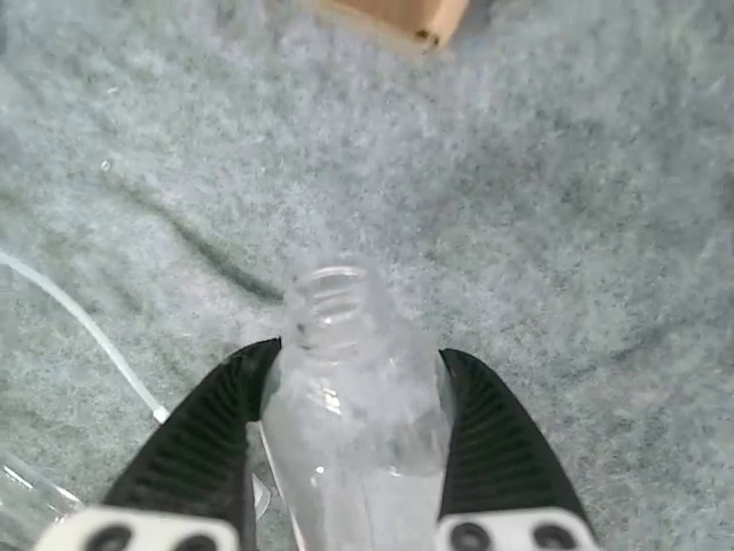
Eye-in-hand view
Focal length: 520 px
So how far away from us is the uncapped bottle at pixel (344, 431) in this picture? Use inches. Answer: roughly 4.6 inches
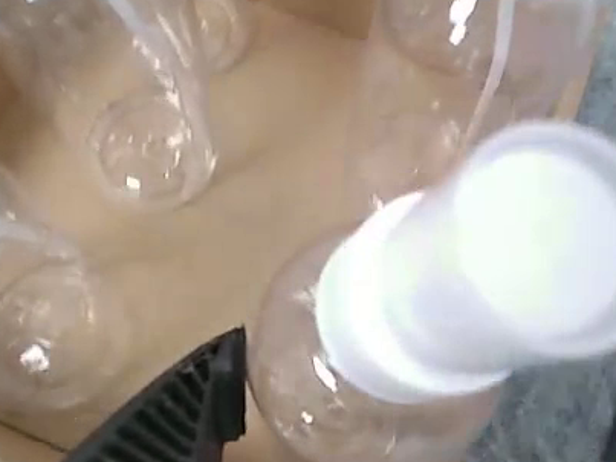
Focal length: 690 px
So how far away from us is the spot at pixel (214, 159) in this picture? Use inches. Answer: roughly 8.6 inches
